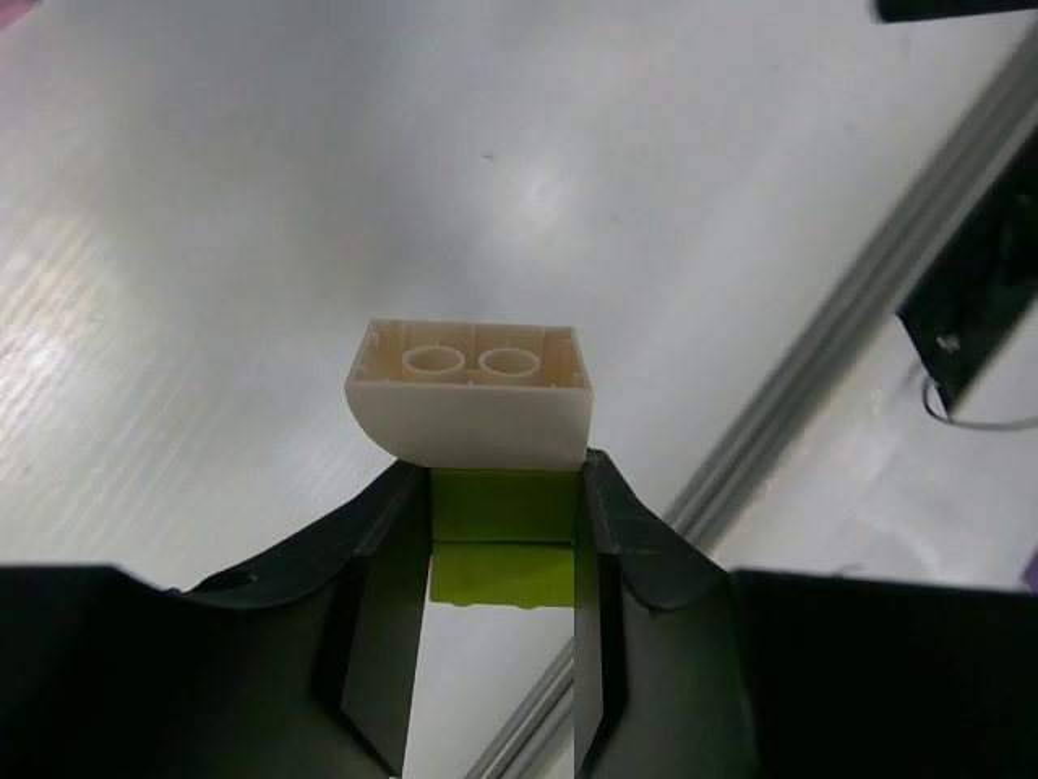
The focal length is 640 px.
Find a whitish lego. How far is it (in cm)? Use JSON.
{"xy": [471, 398], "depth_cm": 12.3}
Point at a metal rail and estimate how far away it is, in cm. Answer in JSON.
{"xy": [810, 374], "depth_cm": 35.5}
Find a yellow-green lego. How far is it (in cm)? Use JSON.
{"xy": [503, 552], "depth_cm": 14.1}
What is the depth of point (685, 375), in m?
0.314
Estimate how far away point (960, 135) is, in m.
0.347
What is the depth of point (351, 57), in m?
0.202
